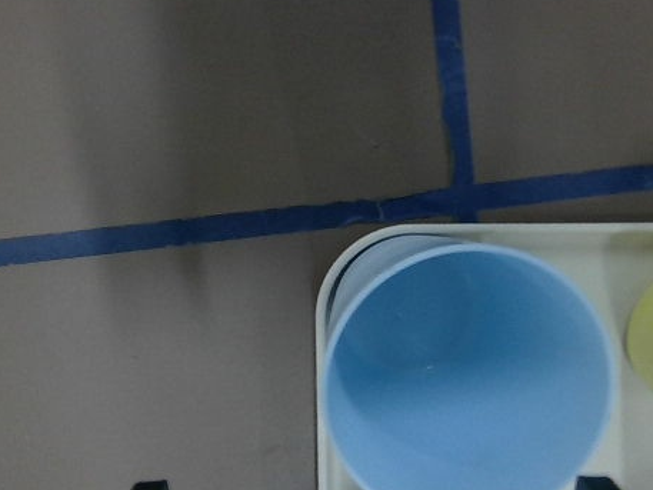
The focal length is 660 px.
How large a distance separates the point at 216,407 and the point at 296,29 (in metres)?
0.142

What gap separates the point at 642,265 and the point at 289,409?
0.471 ft

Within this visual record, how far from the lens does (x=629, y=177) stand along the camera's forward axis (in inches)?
9.81

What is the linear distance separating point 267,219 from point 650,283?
0.146m

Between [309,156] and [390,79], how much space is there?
4.0 centimetres

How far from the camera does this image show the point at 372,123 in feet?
0.784

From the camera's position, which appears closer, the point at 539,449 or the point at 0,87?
the point at 539,449

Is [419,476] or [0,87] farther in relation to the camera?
[0,87]

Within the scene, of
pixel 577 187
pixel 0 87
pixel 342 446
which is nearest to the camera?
pixel 342 446

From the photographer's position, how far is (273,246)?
0.796ft

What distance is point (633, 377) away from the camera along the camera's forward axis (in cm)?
25.6

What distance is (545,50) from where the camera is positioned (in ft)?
0.786

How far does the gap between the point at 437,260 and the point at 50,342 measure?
145mm

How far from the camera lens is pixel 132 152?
0.235 m

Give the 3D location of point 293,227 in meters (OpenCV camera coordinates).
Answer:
(-0.012, -0.006, 0.242)

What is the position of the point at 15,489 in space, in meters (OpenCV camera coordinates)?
(-0.120, 0.094, 0.251)

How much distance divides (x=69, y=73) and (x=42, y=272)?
71 millimetres

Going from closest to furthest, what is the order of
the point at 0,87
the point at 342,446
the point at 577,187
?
the point at 342,446 → the point at 0,87 → the point at 577,187

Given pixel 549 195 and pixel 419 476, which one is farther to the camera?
pixel 549 195

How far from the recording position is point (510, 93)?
0.241 m

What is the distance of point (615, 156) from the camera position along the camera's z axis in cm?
24.8

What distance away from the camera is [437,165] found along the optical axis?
243mm

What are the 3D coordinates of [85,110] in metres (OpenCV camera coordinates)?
(-0.084, -0.047, 0.231)
